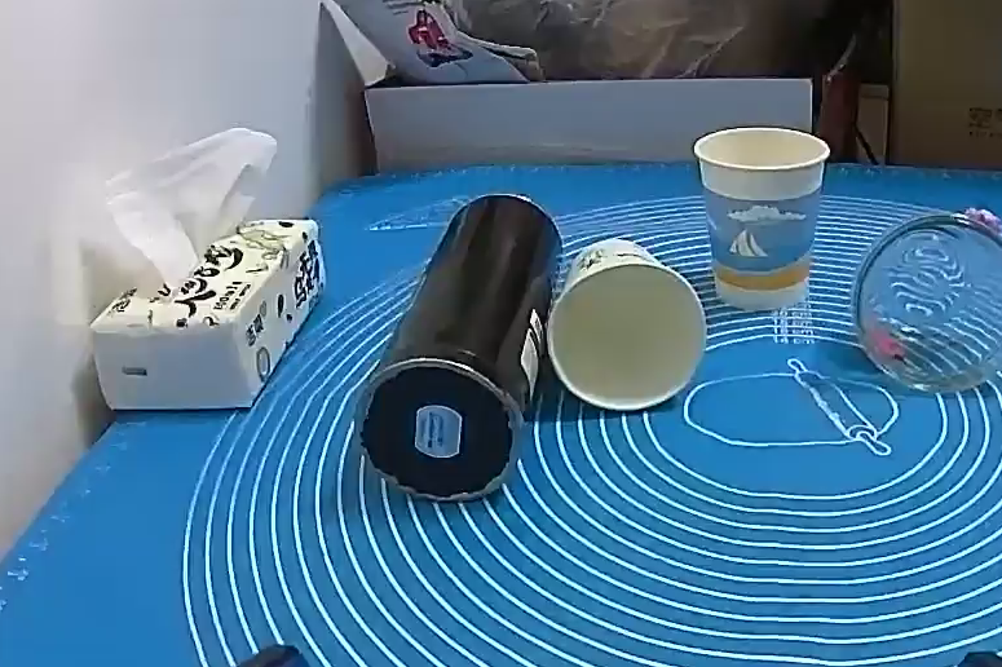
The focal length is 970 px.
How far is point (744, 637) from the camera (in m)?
0.322
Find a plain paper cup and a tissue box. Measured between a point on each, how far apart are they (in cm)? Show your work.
Plain paper cup: pixel (630, 322), depth: about 42.4 cm
Tissue box: pixel (198, 345), depth: about 43.8 cm
Offset across the image: about 21.2 cm
Depth offset = 43.8 - 42.4 = 1.4 cm
Total distance = sqrt(offset across the image^2 + depth offset^2) = sqrt(21.2^2 + 1.4^2) = 21.2 cm
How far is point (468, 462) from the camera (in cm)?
38.2
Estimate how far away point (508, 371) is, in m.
0.379
